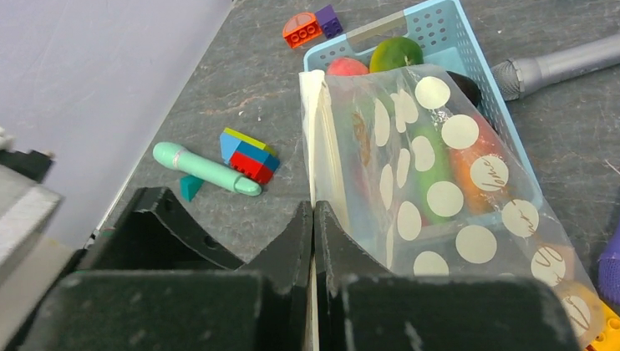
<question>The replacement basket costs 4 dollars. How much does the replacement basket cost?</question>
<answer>4 dollars</answer>
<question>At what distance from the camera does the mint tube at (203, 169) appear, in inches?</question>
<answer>That's 22.5 in.</answer>
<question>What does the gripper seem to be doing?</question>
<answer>It seems to be moving a see-through spotted sheet over a basket.</answer>
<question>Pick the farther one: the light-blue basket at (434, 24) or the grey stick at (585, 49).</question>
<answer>Probably the light-blue basket.</answer>
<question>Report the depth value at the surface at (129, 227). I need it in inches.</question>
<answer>7.0 in, roughly.</answer>
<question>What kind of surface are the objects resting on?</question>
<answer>A dark grey floor</answer>
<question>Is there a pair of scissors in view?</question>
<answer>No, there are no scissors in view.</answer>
